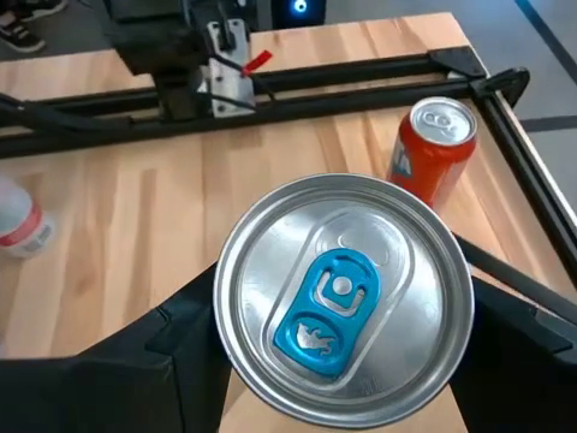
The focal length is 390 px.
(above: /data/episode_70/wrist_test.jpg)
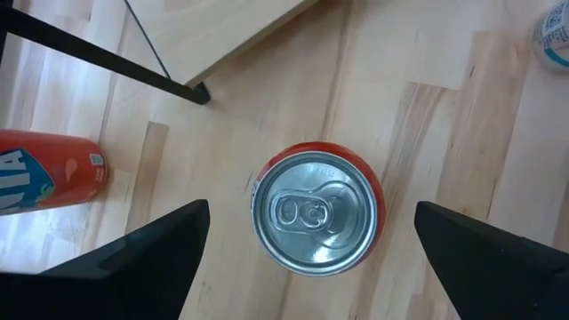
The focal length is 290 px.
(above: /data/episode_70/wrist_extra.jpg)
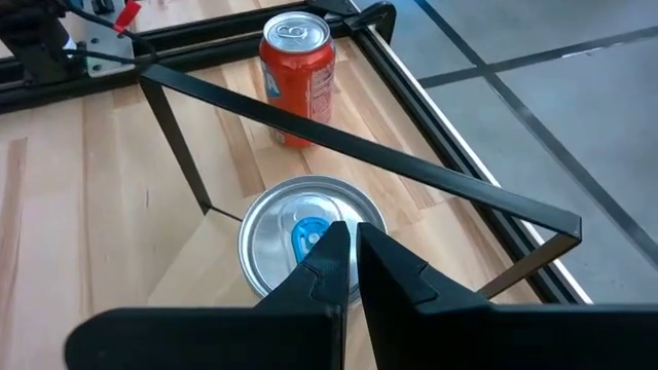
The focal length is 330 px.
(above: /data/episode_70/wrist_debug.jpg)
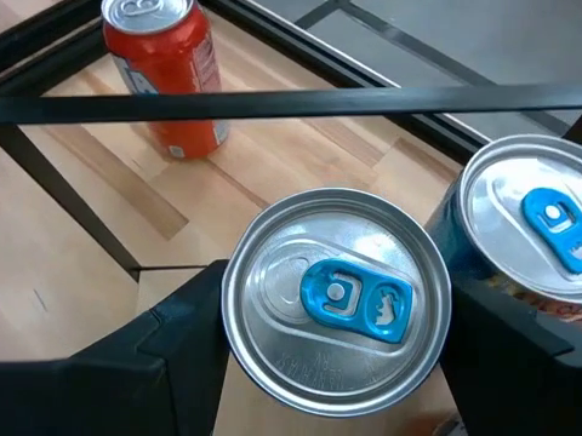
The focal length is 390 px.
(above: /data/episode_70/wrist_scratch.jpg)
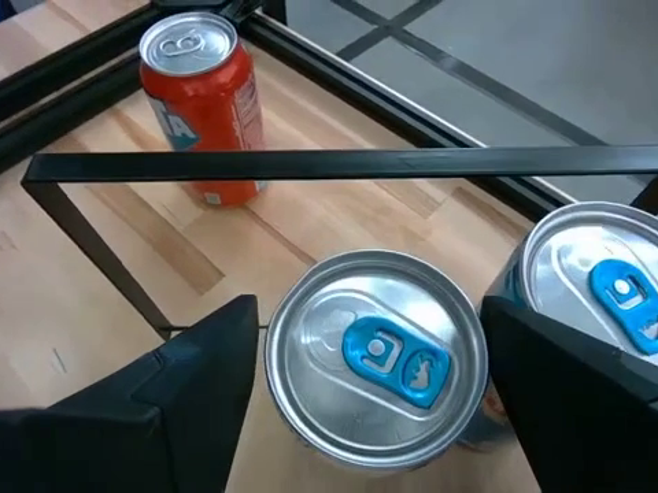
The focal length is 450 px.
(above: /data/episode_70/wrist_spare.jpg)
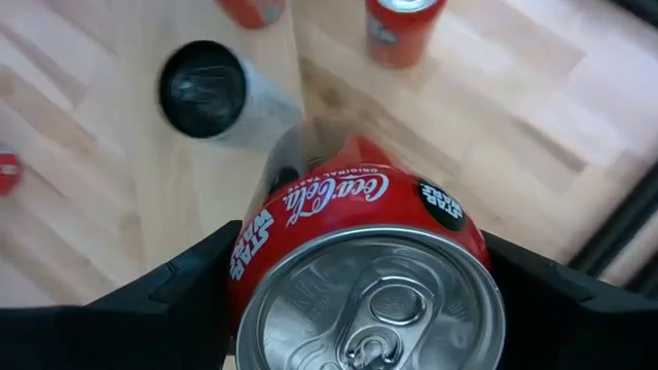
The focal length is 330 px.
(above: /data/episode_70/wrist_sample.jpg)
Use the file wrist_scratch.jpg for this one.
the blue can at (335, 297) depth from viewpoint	88 millimeters
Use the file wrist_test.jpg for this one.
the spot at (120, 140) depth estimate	487 millimeters
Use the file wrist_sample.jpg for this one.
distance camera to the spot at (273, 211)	73 millimeters
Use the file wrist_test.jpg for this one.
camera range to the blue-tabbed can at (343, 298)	77 millimeters
